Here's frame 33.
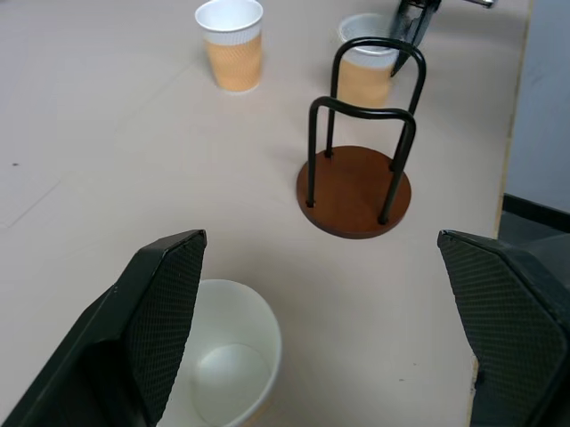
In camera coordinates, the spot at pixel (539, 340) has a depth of 6.3 centimetres.
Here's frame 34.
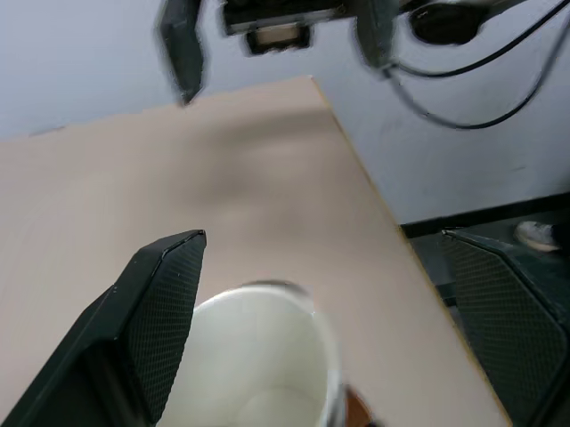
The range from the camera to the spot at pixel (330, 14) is 17.4 centimetres.
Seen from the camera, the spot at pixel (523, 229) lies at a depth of 113.5 centimetres.
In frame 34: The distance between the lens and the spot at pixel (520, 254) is 7.5 centimetres.
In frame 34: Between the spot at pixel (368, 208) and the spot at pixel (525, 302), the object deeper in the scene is the spot at pixel (368, 208).
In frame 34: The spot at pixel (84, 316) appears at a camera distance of 6.3 centimetres.
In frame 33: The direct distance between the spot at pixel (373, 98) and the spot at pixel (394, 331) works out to 23.2 centimetres.
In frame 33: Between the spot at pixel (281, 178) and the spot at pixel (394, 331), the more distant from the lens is the spot at pixel (281, 178).
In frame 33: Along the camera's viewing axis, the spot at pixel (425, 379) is 23.6 centimetres out.
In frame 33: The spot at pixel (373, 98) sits 36.1 centimetres from the camera.
